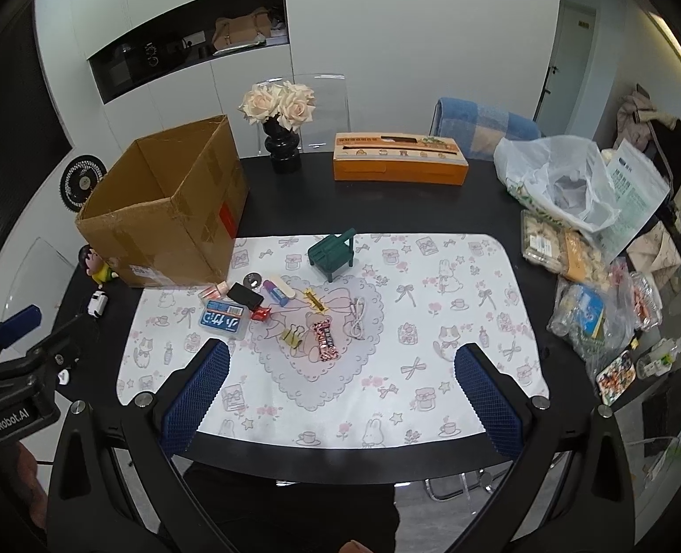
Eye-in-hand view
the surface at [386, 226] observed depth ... 54.9 cm
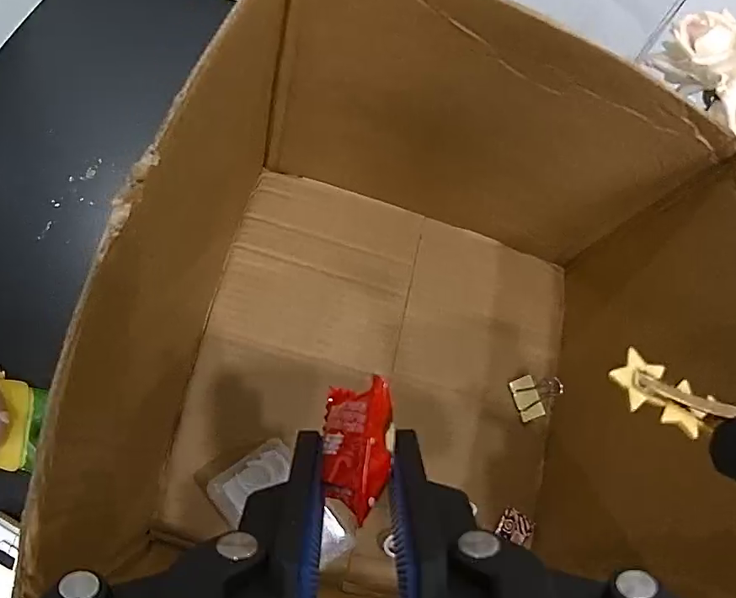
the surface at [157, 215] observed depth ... 15.6 cm
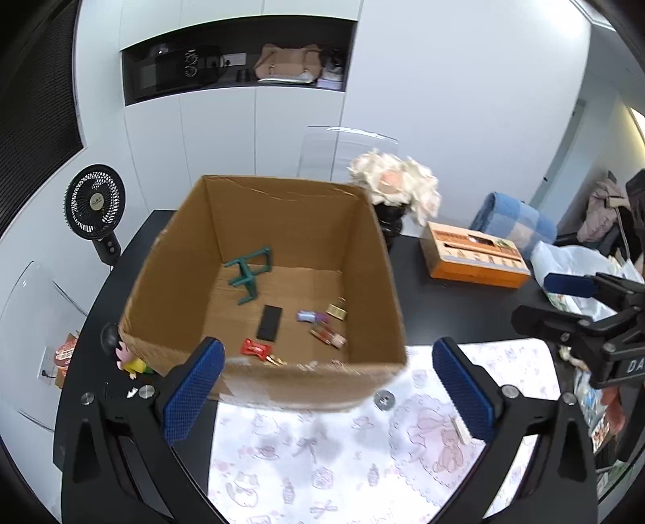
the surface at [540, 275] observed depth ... 58.6 cm
